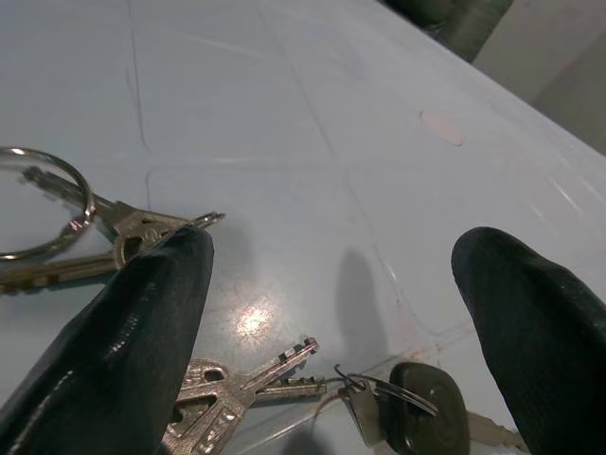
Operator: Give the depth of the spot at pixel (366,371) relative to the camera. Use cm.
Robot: Depth: 14.2 centimeters.
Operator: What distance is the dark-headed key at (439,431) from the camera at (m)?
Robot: Depth: 0.130 meters.
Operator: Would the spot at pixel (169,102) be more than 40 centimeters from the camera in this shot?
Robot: No.
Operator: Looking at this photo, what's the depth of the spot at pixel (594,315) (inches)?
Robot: Maybe 2.6 inches.
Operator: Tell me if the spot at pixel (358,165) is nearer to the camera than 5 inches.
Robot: No.
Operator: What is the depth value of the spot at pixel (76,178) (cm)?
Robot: Maybe 13.3 centimeters.
